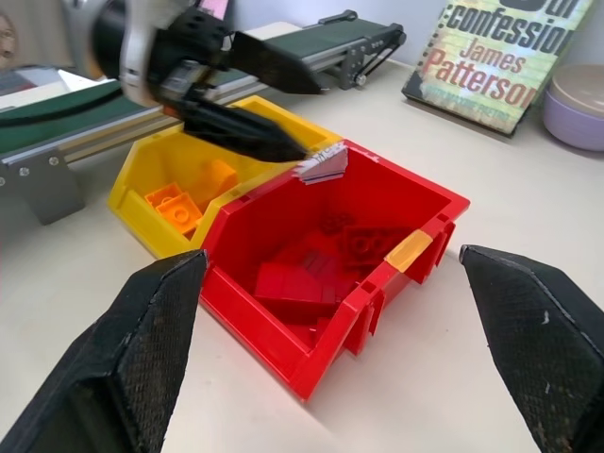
If I'm looking through this camera, how far away is the yellow bin at (137, 213) (centimetres)? Reply in plain English.
Answer:
The yellow bin at (137, 213) has a depth from the camera of 29 centimetres.
Range to the surface at (252, 416) (centimetres)? Reply in plain English.
Answer:
The surface at (252, 416) appears at a camera distance of 23 centimetres.
How far into the scene is the block at (288, 283), counting from the camera (centimetres)? Reply in plain English.
Answer:
From the viewpoint of this photo, the block at (288, 283) is 26 centimetres away.
Compute the depth of the surface at (181, 202) in camera coordinates. (Unit: centimetres) Reply in plain English.
Answer:
The distance between the lens and the surface at (181, 202) is 31 centimetres.
Looking at this photo, would you say the surface at (210, 332) is nearer to the camera than the surface at (465, 25)?
Answer:
Yes.
From the camera, how far is the red bin at (416, 213) (centimetres)? Reply in plain English.
Answer:
The distance between the lens and the red bin at (416, 213) is 29 centimetres.
Does the surface at (387, 201) fall at a range of less than 20 centimetres from the camera?
Answer:
No.
Would the surface at (366, 439) be more than 40 centimetres from the camera in this shot?
Answer:
No.
